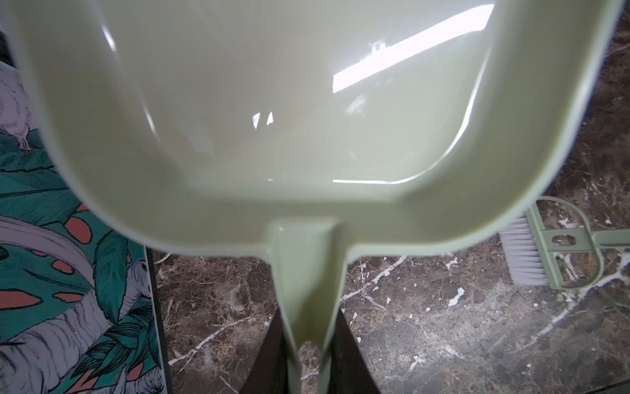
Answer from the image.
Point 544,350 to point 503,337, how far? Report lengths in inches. Roughly 1.8 in
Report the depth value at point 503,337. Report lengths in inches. Roughly 11.8 in
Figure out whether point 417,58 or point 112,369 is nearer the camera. Point 417,58
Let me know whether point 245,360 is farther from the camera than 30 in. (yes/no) No
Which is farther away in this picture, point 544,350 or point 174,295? Point 174,295
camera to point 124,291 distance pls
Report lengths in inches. Roughly 16.3 in
